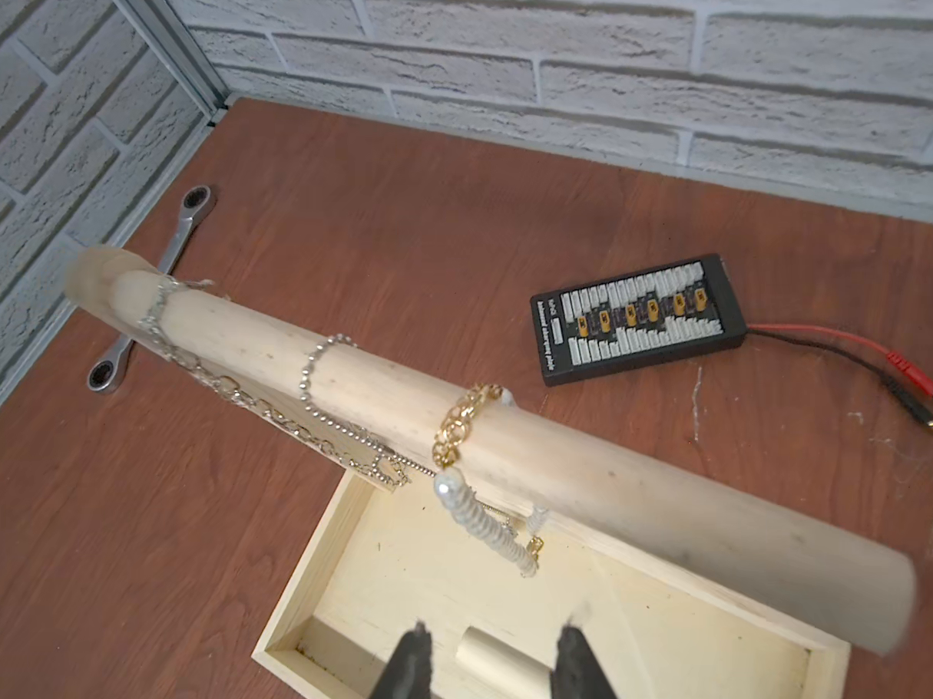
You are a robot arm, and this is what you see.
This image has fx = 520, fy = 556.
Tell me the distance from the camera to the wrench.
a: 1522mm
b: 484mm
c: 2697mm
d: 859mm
b
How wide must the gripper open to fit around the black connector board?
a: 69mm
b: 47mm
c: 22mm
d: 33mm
a
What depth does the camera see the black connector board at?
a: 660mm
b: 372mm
b
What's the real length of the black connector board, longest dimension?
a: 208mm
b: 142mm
b
